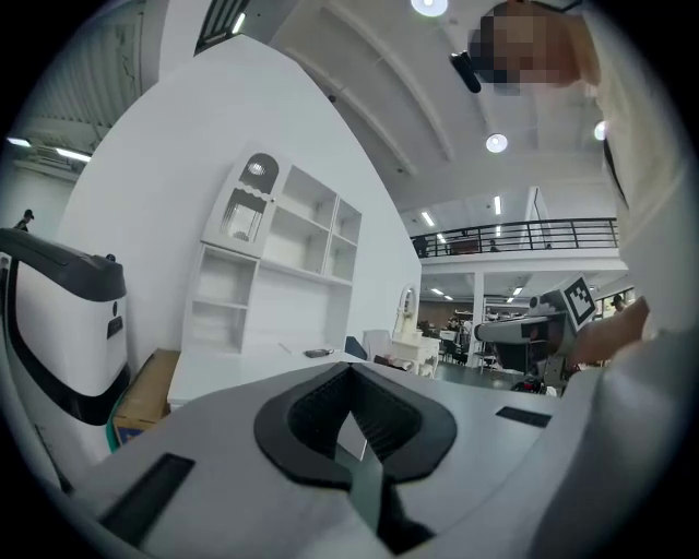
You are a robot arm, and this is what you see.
Straight-line distance, the spot at (371, 245) to the desk at (235, 377): 1.66 m.
The estimated depth of the desk at (235, 377) from the camera is 0.49 m.
From where the picture was taken, the spot at (355, 144) is about 1.66 m away.
The estimated depth of the spot at (419, 161) from the camera is 4.23 m.
From the look of it, the spot at (397, 250) is 2.22 m from the camera.
Relative to the camera, the spot at (423, 140) sits at a depth of 3.72 m.
The spot at (407, 142) is at a depth of 3.88 m.
Looking at the spot at (371, 245) and the spot at (434, 138), the camera sits closer to the spot at (371, 245).
